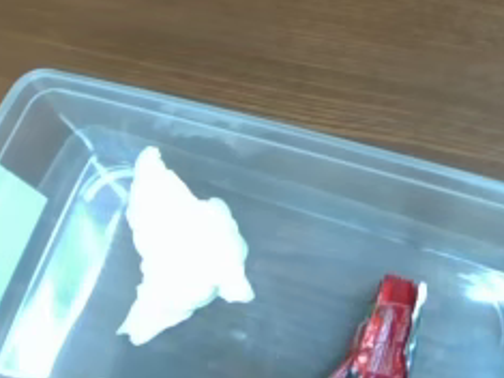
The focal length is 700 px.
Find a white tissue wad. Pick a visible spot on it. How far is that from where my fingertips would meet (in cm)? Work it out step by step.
Where the fingertips would meet: at (202, 335), depth ~ 9.5 cm
White tissue wad: at (187, 237), depth ~ 39.3 cm
Ahead = object depth - fingertip depth = 39.3 - 9.5 = 29.8 cm
Right of the fingertips ~ -1.2 cm
Down from the fingertips ~ 5.0 cm
Straight-line distance = sqrt(ahead**2 + right**2 + down**2) = sqrt(29.8**2 + (-1.2)**2 + 5.0**2) = 30.2 cm
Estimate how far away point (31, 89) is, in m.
0.406
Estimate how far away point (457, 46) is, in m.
0.470
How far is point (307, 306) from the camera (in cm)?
40.8
